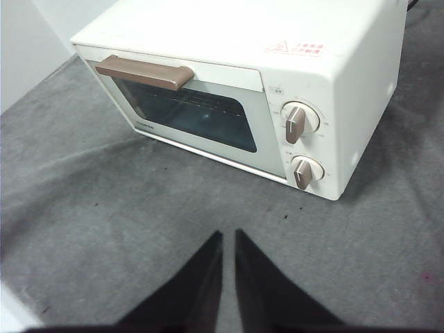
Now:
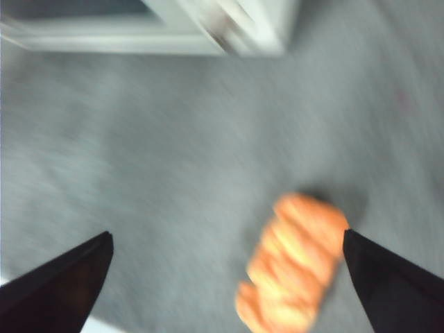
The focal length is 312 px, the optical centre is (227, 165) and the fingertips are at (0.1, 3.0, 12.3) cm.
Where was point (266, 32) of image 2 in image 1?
[332, 186]
